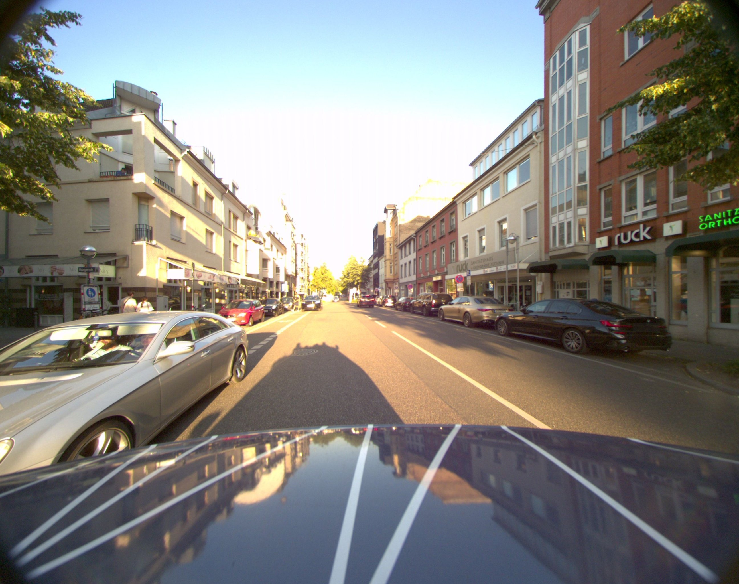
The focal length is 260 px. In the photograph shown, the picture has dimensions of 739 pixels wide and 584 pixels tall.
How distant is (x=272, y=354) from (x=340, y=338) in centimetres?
263

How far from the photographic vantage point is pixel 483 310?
36.8 ft

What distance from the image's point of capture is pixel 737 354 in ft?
22.2

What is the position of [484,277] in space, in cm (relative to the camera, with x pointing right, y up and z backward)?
(784, 118, -1791)

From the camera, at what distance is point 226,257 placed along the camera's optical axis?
22.2 meters

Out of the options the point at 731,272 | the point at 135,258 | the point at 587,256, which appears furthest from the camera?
the point at 135,258

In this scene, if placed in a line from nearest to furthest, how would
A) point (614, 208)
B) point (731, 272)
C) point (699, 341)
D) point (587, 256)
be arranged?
1. point (731, 272)
2. point (699, 341)
3. point (614, 208)
4. point (587, 256)

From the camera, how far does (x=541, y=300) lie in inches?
530

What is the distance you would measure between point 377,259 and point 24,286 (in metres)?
54.3

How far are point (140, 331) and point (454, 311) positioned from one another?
1254cm

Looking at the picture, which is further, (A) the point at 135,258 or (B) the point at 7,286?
(B) the point at 7,286

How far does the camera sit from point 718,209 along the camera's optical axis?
23.7ft

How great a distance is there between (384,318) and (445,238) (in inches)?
495

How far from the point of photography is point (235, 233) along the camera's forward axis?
79.7ft

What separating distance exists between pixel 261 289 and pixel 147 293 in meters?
19.7

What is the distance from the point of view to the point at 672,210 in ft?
27.3

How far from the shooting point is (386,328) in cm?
1207

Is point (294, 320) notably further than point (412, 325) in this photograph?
Yes

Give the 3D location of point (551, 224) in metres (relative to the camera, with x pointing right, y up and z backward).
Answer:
(8.66, 3.39, -12.47)

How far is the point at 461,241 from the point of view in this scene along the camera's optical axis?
72.9 ft

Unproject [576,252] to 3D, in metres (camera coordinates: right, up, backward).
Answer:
(8.78, 1.82, -11.11)

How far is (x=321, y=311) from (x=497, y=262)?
1631cm

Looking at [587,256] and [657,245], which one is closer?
[657,245]
